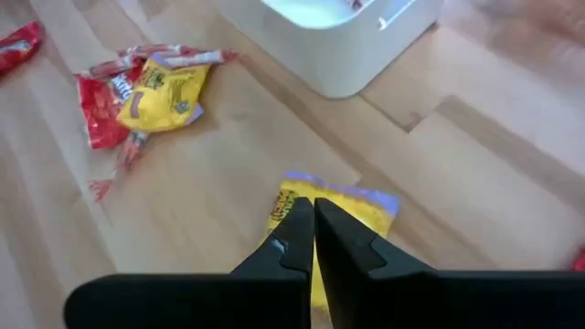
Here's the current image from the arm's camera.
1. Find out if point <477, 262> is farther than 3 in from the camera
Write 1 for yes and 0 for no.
1
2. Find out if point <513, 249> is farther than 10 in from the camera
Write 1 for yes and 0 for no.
0
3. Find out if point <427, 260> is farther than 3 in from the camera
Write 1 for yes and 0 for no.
1
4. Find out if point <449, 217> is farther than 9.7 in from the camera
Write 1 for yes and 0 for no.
0
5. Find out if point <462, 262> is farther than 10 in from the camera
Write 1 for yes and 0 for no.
0
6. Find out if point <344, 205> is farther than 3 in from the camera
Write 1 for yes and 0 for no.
1
